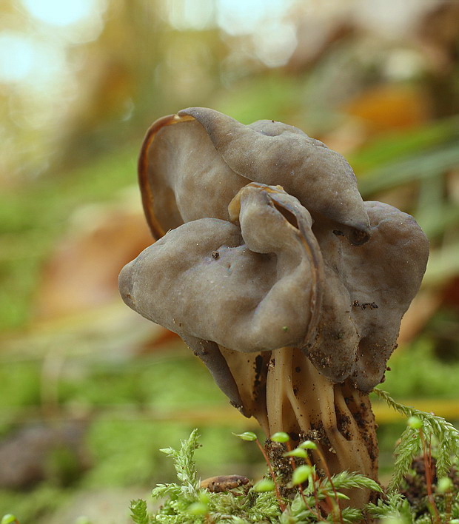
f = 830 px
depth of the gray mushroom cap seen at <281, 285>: 10.4cm
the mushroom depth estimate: 10.9cm
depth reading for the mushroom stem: 12.0cm
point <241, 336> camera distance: 10.4cm
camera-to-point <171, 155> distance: 13.5cm
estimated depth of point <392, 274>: 11.8cm
